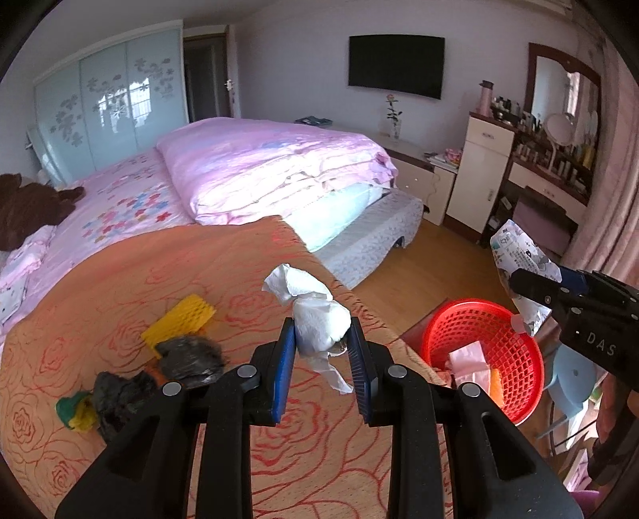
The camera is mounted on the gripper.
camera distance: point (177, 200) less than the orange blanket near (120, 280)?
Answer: No
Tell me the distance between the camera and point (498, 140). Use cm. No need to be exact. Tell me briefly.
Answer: The photo places point (498, 140) at a depth of 92 cm.
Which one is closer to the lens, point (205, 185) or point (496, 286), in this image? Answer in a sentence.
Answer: Between point (205, 185) and point (496, 286), the one that comes first in depth is point (205, 185).
